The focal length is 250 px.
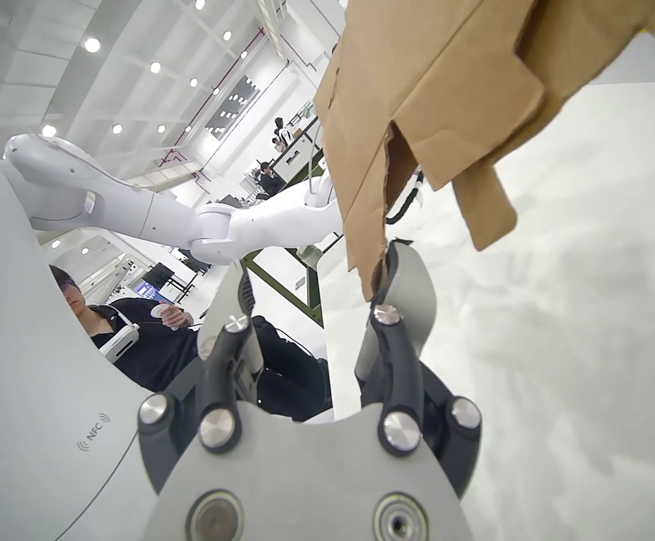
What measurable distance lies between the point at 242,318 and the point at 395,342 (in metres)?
0.054

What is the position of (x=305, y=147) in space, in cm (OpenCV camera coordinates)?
(-5.1, -85.2, 177.6)

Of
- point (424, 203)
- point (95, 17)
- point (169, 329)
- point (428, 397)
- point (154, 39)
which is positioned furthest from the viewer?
point (154, 39)

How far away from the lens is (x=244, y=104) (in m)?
5.988

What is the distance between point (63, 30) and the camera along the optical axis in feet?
8.662

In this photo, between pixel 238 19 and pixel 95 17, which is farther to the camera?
pixel 238 19

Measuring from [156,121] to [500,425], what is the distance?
23.899 ft

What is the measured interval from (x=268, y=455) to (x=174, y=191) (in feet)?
22.410

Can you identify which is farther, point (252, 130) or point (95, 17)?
point (252, 130)

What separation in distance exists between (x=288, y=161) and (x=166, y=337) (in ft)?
4.507

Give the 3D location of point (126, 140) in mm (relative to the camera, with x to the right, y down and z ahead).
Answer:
(-3991, -2681, 5147)

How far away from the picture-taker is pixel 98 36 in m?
3.068

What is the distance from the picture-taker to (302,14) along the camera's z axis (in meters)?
4.511

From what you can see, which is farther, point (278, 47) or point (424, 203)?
point (278, 47)

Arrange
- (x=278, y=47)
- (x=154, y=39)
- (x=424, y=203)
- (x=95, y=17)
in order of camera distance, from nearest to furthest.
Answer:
1. (x=424, y=203)
2. (x=95, y=17)
3. (x=154, y=39)
4. (x=278, y=47)

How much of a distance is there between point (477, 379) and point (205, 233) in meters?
0.492

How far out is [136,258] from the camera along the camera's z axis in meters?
4.725

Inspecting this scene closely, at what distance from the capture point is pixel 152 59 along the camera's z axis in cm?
417.0

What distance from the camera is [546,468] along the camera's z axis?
150mm

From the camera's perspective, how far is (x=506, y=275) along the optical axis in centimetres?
26.3

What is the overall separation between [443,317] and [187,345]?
1.037m

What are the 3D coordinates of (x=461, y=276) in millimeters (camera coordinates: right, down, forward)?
(197, 17, 311)

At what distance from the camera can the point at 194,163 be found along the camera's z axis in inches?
239.37
